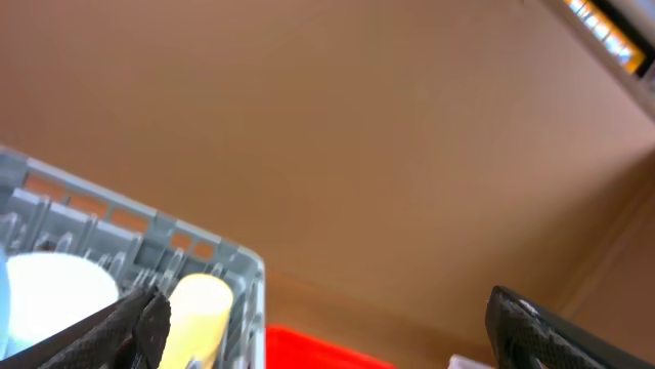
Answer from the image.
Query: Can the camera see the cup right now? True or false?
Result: True
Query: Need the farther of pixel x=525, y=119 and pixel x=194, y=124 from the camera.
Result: pixel x=525, y=119
